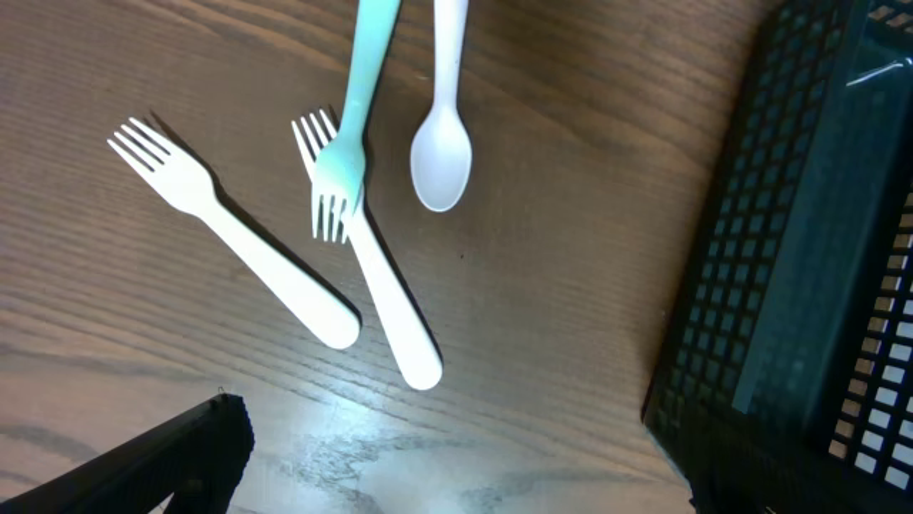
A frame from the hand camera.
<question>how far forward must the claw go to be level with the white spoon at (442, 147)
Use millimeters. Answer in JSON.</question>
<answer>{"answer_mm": 182}</answer>
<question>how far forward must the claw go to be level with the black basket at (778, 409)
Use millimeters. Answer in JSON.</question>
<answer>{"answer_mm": 138}</answer>
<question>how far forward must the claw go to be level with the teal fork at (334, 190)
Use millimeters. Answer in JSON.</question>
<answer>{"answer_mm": 161}</answer>
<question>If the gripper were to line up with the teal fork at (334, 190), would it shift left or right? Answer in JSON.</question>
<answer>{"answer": "left"}</answer>
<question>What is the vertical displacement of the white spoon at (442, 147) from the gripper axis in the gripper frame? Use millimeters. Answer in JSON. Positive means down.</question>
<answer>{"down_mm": -15}</answer>
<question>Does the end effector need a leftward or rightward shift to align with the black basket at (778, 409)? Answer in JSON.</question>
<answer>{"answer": "right"}</answer>
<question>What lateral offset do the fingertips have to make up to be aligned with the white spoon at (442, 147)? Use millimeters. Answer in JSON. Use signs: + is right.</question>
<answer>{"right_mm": -9}</answer>
